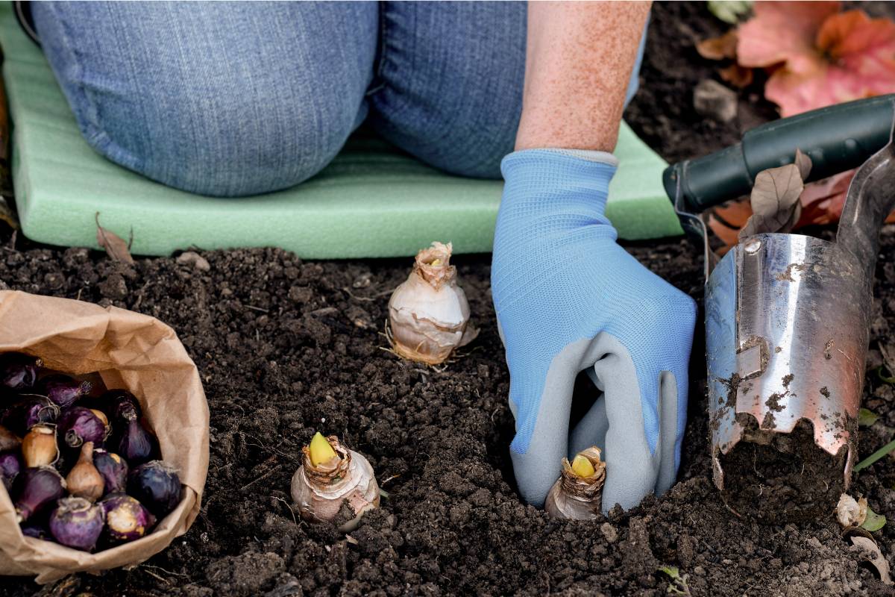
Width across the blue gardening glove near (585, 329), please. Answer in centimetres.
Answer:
12.0 centimetres
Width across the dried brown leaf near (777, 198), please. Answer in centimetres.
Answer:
3.4 centimetres
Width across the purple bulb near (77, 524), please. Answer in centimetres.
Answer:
2.7 centimetres
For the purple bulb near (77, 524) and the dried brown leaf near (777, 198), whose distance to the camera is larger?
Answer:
the dried brown leaf
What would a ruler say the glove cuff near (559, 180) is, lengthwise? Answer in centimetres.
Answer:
7.3 centimetres
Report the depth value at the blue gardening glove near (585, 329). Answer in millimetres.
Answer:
766 millimetres
